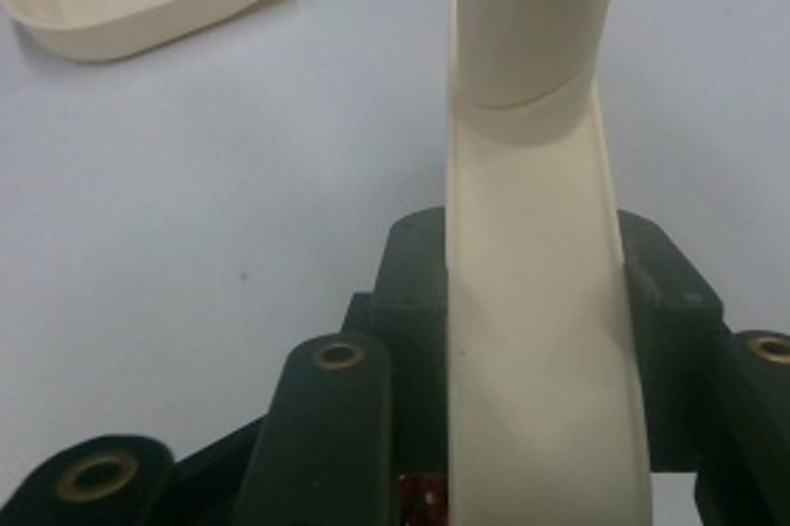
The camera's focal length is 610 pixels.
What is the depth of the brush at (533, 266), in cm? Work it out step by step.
Actual span ≈ 2.6 cm
Edge pixels: (447, 268), (623, 264)
Apparent span = √((623 − 447)² + (268 − 264)²) = 176 px
Depth = focal length × actual span ÷ apparent span = 610 × 2.6 ÷ 176 = 9.0 cm
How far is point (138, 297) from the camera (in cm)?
18.8
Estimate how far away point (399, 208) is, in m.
0.203
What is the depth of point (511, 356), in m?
0.082
